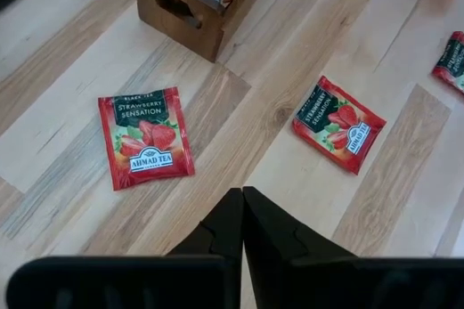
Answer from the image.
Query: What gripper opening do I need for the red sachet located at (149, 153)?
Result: 6.3 cm.
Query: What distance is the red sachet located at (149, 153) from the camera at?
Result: 22.7 cm.
